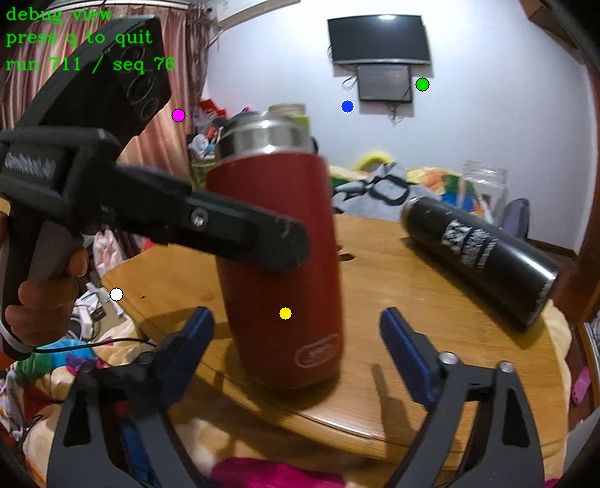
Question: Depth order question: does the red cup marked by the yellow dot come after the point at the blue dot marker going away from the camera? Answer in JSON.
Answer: {"estimate": false}

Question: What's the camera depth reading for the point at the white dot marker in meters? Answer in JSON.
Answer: {"estimate_m": 0.208}

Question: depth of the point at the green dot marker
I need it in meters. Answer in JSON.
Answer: {"estimate_m": 1.152}

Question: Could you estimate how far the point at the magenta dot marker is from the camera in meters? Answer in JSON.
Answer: {"estimate_m": 1.665}

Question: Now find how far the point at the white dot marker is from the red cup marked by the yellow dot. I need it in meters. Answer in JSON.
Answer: {"estimate_m": 0.236}

